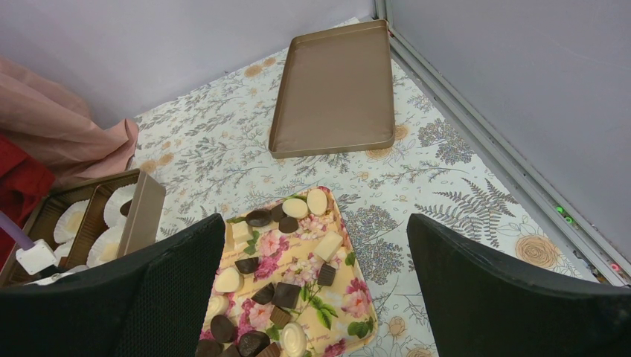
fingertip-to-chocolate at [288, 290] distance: 25.5 centimeters.
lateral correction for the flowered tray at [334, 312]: Right.
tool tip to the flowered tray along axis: 3.9 centimeters.
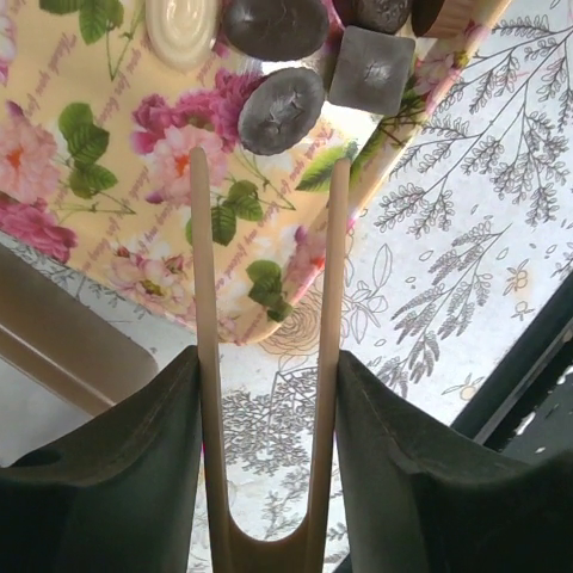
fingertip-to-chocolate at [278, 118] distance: 9.1 centimeters.
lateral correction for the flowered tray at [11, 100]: Left.
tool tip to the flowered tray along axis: 9.9 centimeters.
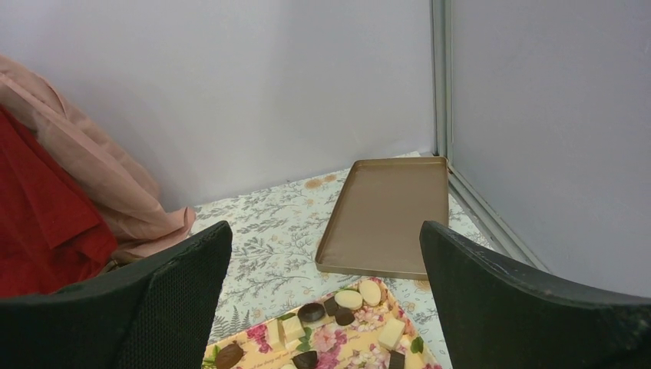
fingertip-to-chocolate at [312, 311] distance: 33.1 centimeters.
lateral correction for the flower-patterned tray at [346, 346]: Right.
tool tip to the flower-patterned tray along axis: 3.2 centimeters.
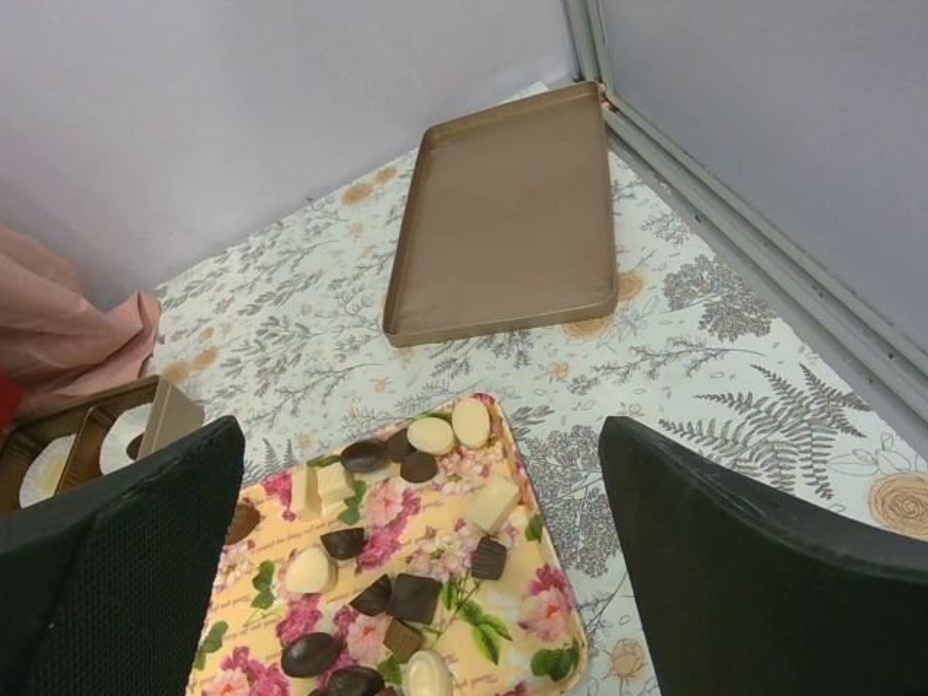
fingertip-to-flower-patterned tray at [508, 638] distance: 26.9 centimeters.
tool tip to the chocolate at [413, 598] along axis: 5.1 centimeters.
